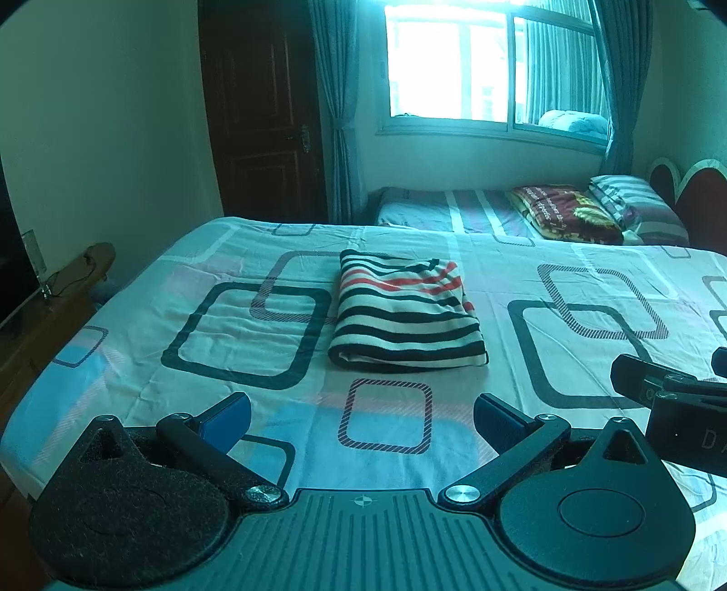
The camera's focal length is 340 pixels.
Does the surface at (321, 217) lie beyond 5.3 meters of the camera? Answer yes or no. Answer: No
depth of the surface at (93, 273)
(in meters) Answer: Around 1.04 meters
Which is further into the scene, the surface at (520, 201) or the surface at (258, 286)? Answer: The surface at (520, 201)
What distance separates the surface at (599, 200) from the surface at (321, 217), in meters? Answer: Around 1.87 meters
